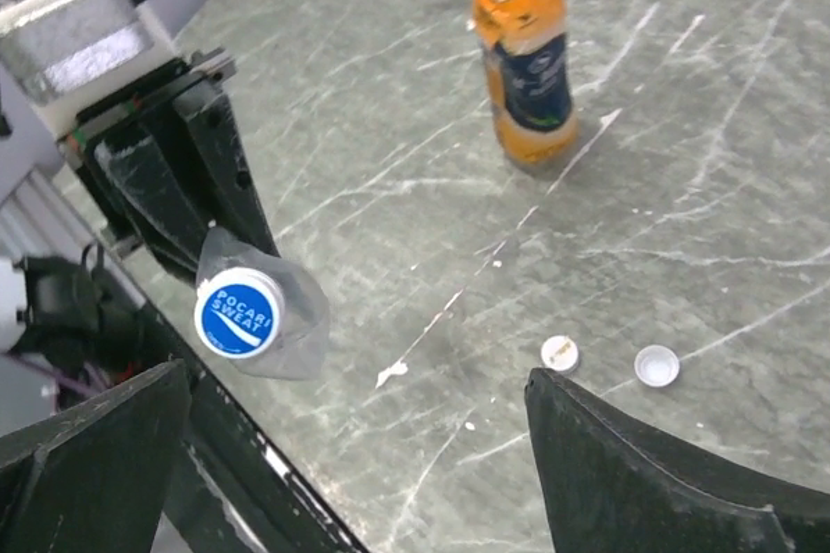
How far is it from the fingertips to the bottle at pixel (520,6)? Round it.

31 cm

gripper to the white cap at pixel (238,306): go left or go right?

left

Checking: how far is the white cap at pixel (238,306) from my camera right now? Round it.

21 cm

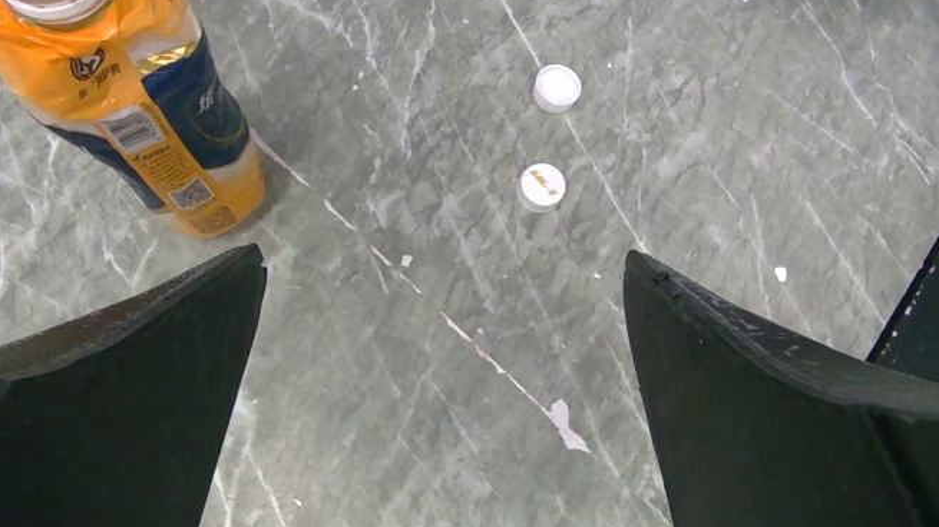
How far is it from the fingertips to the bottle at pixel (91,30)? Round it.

14 cm

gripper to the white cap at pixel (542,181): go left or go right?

right

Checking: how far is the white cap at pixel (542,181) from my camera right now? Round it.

39 cm

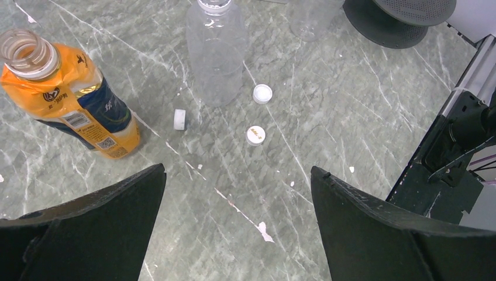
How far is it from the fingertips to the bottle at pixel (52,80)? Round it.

15 cm

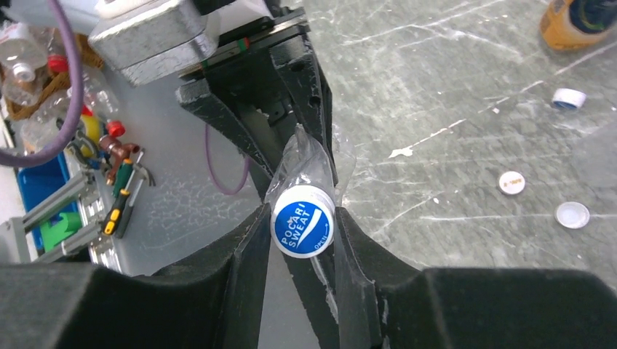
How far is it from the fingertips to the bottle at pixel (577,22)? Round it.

37 cm

